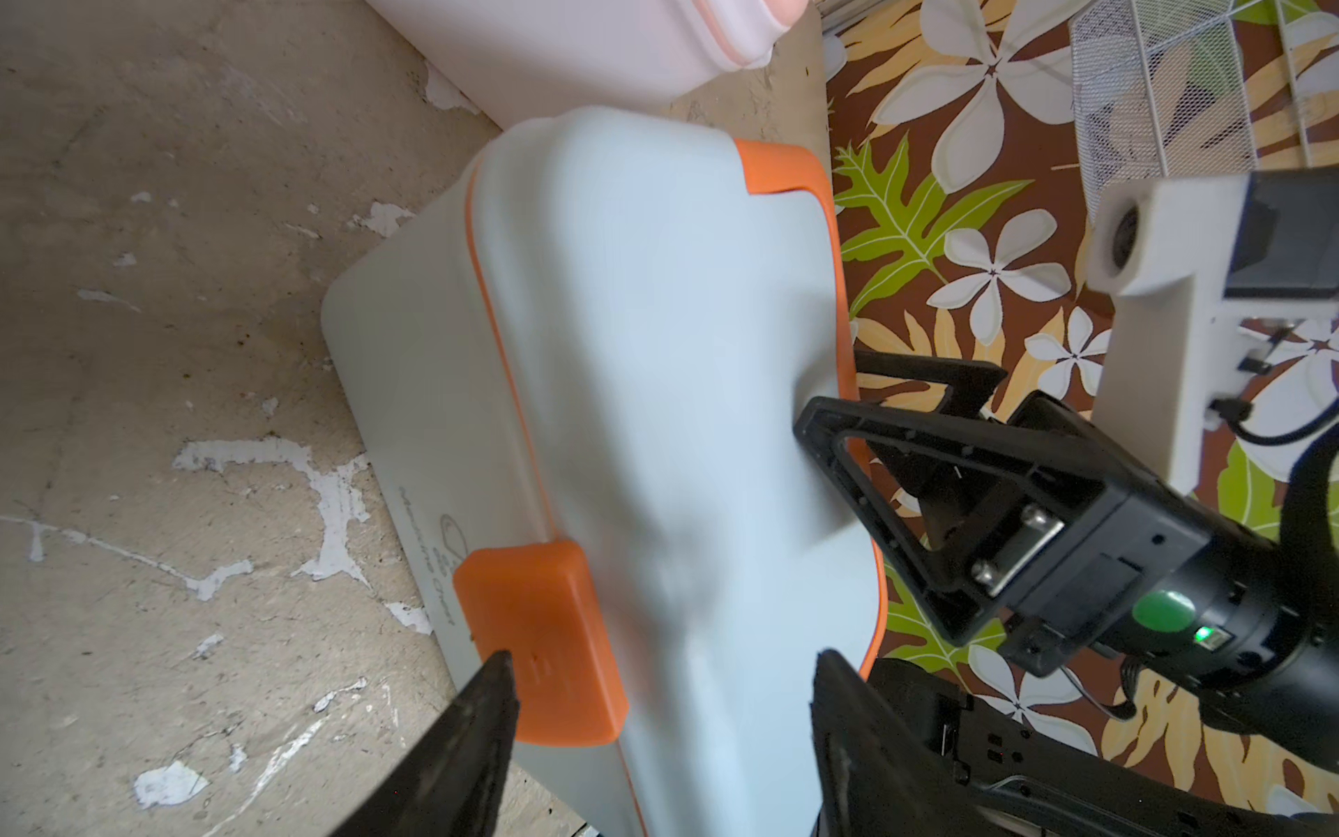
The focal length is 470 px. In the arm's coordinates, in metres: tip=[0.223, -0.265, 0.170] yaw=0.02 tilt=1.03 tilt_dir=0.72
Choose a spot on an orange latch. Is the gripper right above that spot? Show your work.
Orange latch: at (538, 636)
Where the gripper would land: (574, 647)
Error right in the picture ≈ -0.004 m
Error up in the picture ≈ 0.001 m
Picture right, in the arm's axes = (cos(yaw), sin(yaw)) = (cos(0.02), sin(0.02)) = (1.000, 0.020)
Picture up, in the arm's axes = (-sin(yaw), cos(yaw)) = (-0.020, 1.000)
Move = error right × picture right + error up × picture up = -0.004 × (1.000, 0.020) + 0.001 × (-0.020, 1.000) = (-0.004, 0.001) m
Goal = tip + move = (0.223, -0.265) + (-0.004, 0.001) = (0.219, -0.264) m
Length of the move = √((-0.004)² + 0.001²) = 0.004 m
Lined up (within 0.02 m)? 0.004 < 0.02, so yes
